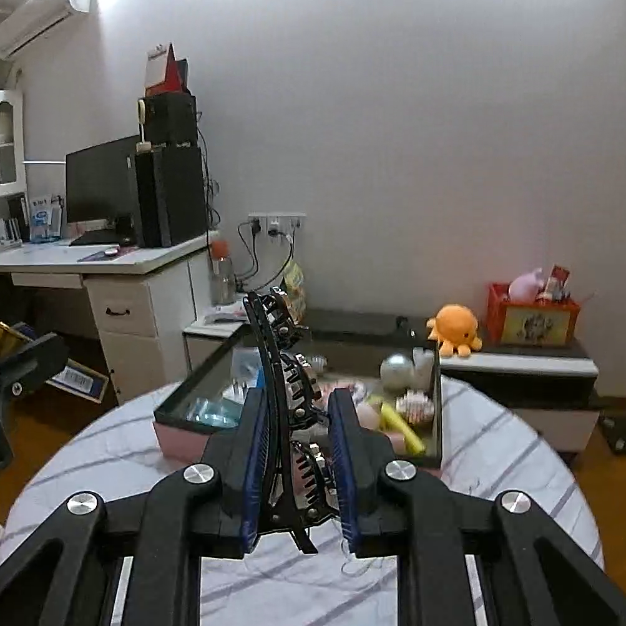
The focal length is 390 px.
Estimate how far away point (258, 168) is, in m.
1.456
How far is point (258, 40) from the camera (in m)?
1.266
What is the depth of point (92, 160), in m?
1.507
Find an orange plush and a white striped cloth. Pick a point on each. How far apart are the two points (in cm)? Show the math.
Orange plush: pixel (454, 325), depth ≈ 113.5 cm
White striped cloth: pixel (284, 615), depth ≈ 20.3 cm
Offset across the image ≈ 52.7 cm
Depth offset = 113.5 − 20.3 = 93.2 cm
Distance = √(offset across the image² + depth offset²) = √(52.7² + 93.2²) = 107.1 cm
